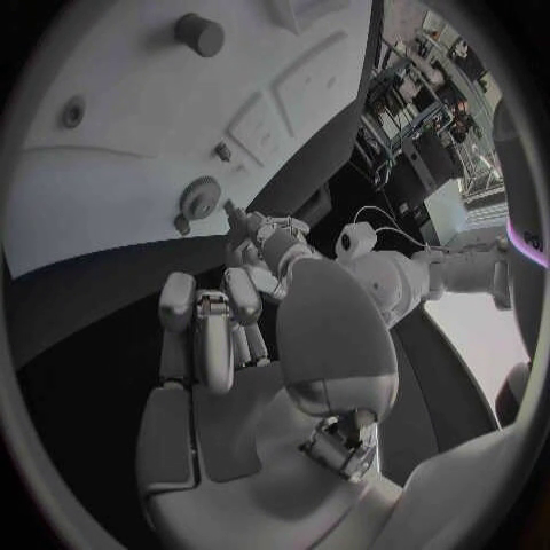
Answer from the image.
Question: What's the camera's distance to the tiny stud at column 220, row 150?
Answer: 14.7 cm

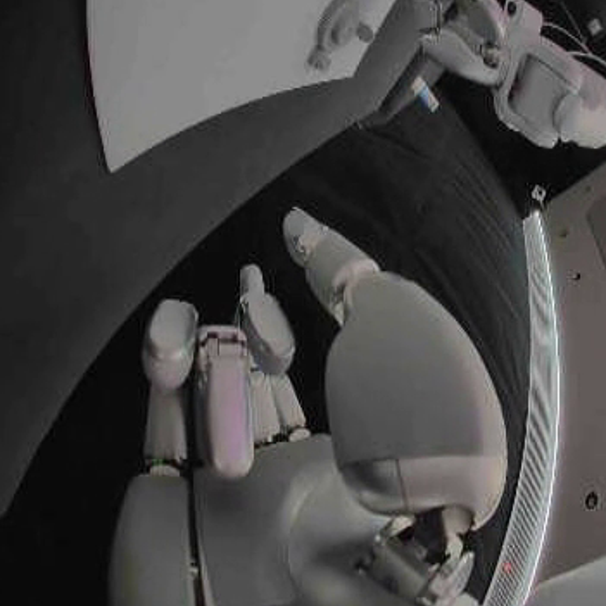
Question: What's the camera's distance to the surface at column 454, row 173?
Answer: 136.0 cm

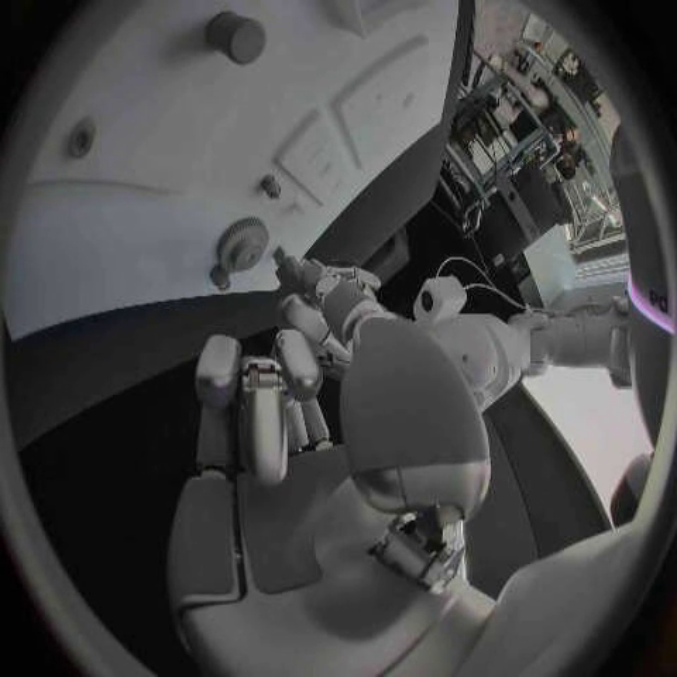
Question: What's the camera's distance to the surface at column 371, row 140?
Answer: 17.3 cm

